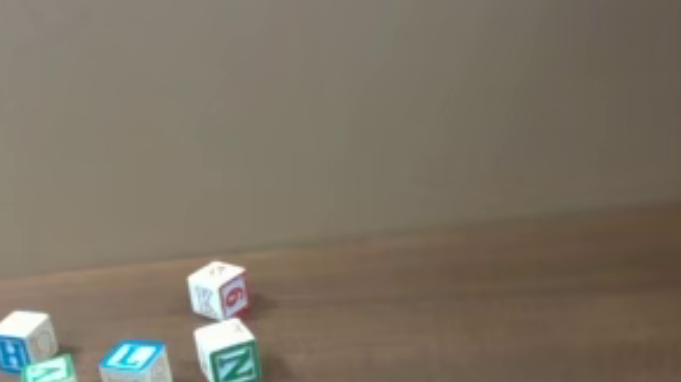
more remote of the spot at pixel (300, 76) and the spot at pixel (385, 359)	the spot at pixel (300, 76)
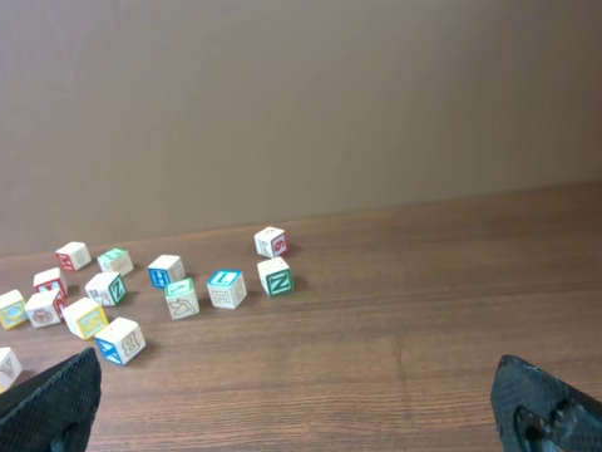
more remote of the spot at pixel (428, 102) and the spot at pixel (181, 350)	the spot at pixel (428, 102)
